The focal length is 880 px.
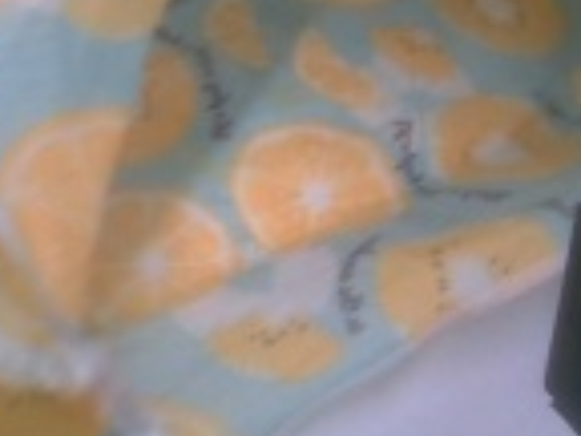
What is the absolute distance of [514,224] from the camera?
0.284 m

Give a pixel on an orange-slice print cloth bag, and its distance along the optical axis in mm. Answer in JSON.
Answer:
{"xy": [361, 10], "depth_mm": 309}

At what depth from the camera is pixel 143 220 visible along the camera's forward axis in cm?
24.8

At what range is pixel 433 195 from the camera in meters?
0.281

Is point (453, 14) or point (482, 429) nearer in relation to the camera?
point (482, 429)

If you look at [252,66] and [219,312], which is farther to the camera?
[252,66]

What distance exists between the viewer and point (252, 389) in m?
0.233

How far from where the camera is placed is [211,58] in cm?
28.2

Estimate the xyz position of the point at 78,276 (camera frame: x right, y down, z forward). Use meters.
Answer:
(-0.041, 0.011, 0.164)

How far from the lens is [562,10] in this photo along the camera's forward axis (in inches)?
13.14

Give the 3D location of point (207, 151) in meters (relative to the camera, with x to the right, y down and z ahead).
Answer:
(-0.026, -0.020, 0.265)

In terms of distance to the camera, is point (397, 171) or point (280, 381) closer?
point (280, 381)

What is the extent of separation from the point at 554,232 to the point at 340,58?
0.274ft

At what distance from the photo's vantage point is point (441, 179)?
0.285 m

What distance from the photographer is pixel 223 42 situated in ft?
0.940

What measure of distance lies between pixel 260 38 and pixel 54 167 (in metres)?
0.140

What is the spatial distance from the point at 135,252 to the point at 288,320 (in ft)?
0.150

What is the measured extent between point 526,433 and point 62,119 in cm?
15.5
